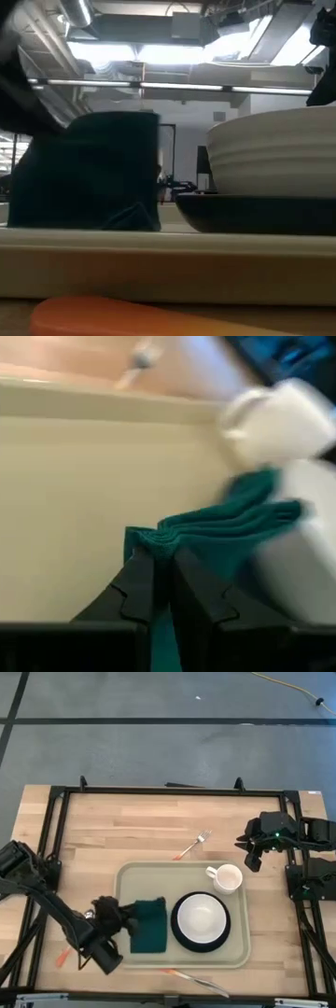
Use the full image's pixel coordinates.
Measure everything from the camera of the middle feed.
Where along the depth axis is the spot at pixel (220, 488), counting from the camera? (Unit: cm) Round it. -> Around 33 cm.
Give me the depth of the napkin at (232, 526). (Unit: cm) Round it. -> Somewhere near 13 cm.
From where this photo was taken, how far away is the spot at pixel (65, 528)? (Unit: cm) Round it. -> 19 cm from the camera.
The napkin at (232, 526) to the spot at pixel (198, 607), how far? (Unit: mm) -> Estimated: 68 mm.
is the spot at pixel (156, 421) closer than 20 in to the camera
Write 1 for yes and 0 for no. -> 1
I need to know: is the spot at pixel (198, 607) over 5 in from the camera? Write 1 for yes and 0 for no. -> 0
